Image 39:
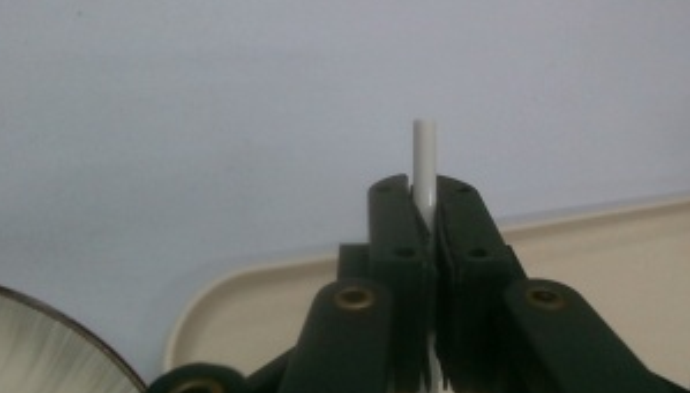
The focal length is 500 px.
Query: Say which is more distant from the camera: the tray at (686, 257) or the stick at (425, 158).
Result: The tray
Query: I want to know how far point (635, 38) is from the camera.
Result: Approximately 417 mm
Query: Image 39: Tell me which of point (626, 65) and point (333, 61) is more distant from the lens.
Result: Point (626, 65)
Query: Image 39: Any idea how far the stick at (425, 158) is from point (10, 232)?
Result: Approximately 158 mm
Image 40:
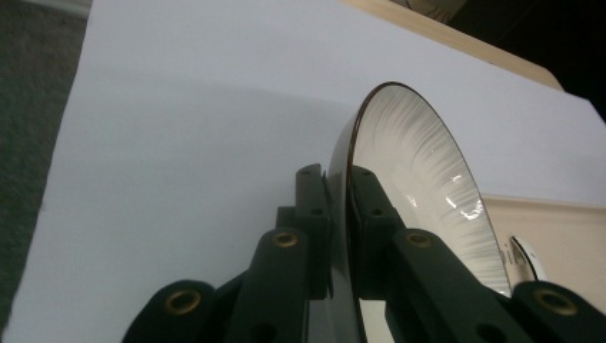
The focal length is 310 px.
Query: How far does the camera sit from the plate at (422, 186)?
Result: Approximately 197 mm
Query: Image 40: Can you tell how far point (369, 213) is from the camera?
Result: Approximately 78 mm
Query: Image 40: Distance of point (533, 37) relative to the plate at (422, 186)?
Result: Approximately 1552 mm
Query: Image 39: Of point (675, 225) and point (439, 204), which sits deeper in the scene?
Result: Point (675, 225)
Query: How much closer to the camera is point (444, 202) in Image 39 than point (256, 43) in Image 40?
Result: 160 mm
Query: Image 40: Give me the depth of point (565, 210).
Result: Approximately 341 mm
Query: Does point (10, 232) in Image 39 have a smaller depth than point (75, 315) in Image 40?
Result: Nope
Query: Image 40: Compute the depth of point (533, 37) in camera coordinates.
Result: Approximately 1314 mm
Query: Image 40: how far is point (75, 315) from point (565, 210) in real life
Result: Approximately 441 mm
